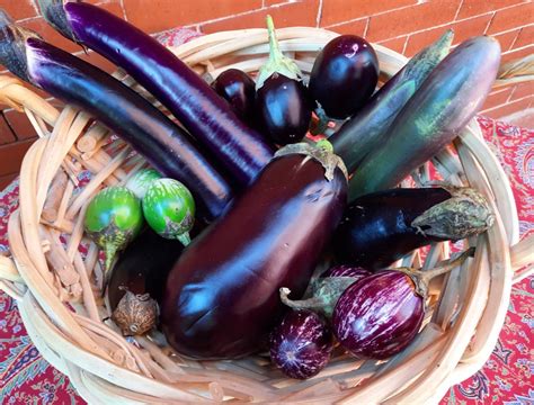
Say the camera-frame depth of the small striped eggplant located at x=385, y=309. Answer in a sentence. The estimated depth of the small striped eggplant located at x=385, y=309 from the camera is 58.8cm.
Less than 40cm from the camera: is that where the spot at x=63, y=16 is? no
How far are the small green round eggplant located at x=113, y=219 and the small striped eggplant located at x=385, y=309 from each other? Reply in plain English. Straight-line distance, the small green round eggplant located at x=113, y=219 to the small striped eggplant located at x=385, y=309: 24.0cm.
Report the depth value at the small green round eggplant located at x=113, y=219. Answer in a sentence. Along the camera's viewing axis, the small green round eggplant located at x=113, y=219 is 67.2cm out.
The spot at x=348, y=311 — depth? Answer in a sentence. The camera sees the spot at x=348, y=311 at a depth of 59.5cm.
